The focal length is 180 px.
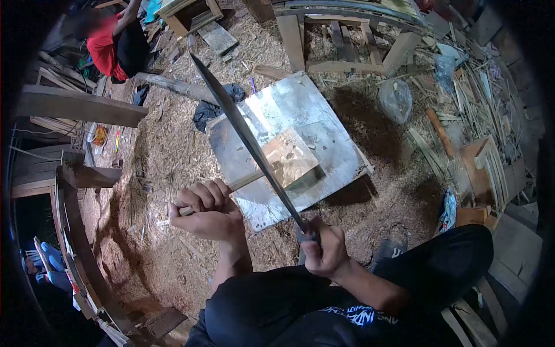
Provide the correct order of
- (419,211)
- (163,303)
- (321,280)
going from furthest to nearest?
(163,303), (419,211), (321,280)

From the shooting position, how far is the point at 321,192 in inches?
15.79

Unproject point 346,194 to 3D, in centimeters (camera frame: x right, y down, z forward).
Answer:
(22.2, 5.2, 56.1)

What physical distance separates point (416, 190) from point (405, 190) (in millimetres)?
51

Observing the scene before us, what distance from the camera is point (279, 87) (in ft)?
1.367

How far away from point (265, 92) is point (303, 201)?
294mm

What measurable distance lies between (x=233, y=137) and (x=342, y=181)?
0.284 m

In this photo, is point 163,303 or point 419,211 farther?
point 163,303

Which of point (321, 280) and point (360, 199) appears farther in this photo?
point (360, 199)

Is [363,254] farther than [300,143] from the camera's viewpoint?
Yes

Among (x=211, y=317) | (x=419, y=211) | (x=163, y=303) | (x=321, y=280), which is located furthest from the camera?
(x=163, y=303)

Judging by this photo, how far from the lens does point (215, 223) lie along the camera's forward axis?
223mm

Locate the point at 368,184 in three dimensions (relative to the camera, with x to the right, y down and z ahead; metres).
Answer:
(0.298, 0.018, 0.548)

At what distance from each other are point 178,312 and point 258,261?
0.682 meters

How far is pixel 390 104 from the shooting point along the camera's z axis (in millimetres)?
463

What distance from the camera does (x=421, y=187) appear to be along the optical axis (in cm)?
49.7

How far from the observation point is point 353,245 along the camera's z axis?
545 millimetres

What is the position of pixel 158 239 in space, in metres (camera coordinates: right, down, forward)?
(-0.663, 0.329, 0.761)

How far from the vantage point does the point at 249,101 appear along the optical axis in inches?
16.82

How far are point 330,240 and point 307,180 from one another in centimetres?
18.3

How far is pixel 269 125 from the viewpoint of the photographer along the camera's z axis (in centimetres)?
41.7

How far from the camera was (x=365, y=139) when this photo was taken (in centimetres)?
54.1

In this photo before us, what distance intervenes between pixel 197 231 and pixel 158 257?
34.92 inches
